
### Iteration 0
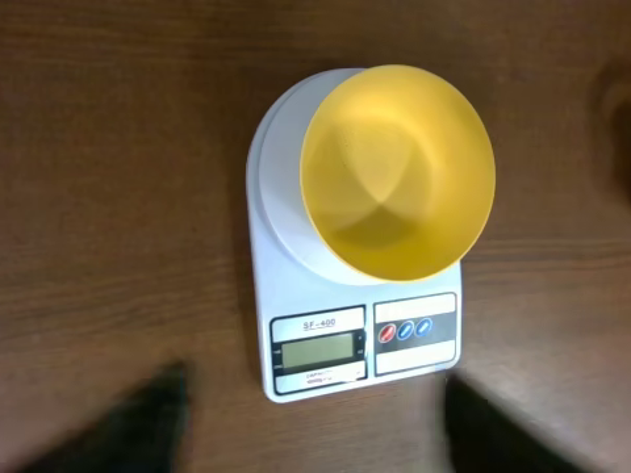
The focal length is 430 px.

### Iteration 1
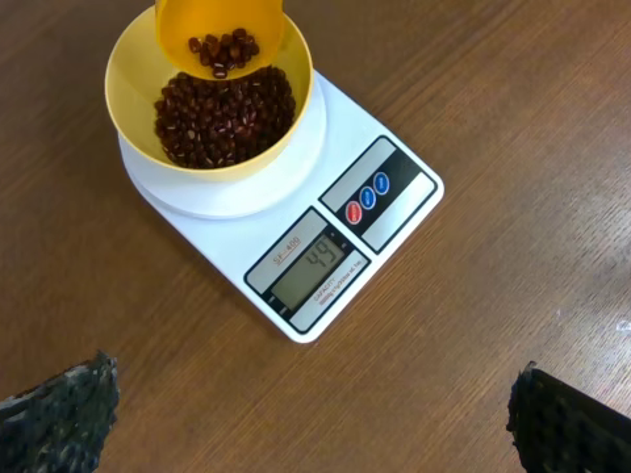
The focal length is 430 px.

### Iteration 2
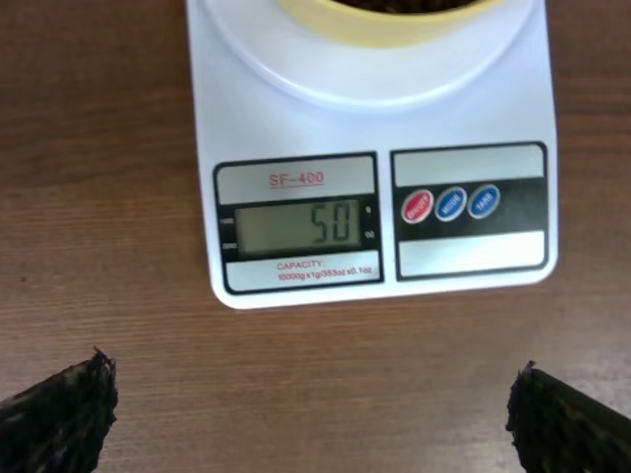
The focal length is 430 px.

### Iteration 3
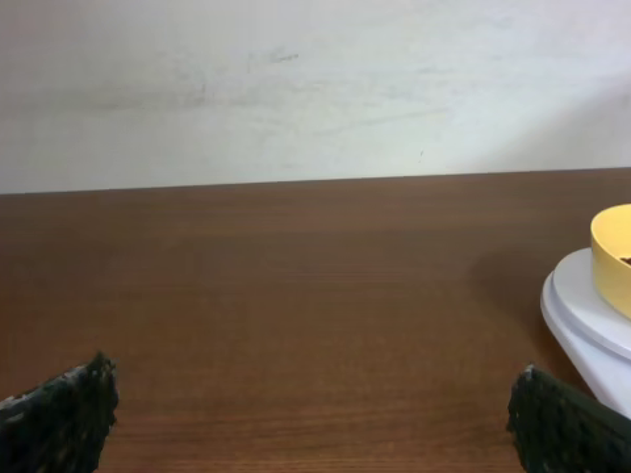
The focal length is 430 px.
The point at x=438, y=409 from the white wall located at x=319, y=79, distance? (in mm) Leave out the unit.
425

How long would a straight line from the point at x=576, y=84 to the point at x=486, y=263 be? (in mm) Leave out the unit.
311

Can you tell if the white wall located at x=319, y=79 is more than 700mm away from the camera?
no

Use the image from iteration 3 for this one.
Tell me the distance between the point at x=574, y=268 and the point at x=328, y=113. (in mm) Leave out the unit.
357

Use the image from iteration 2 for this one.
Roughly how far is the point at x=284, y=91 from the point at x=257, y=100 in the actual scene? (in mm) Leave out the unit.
13

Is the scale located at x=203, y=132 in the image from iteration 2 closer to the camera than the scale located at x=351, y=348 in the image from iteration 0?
yes

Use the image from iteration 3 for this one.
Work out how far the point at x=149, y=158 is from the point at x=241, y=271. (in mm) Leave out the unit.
278

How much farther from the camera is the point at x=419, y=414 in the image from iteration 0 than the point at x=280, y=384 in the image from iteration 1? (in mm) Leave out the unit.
51

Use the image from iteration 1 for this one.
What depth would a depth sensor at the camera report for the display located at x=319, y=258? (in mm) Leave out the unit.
287

